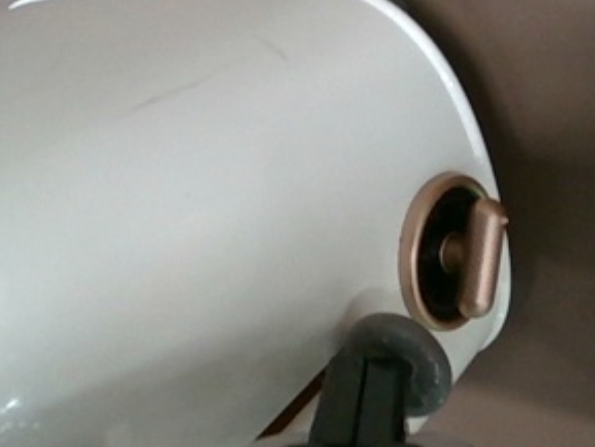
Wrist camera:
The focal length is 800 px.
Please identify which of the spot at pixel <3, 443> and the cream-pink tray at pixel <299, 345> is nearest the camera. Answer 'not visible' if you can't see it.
not visible
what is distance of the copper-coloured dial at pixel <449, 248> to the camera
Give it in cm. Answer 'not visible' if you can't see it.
19.4 cm
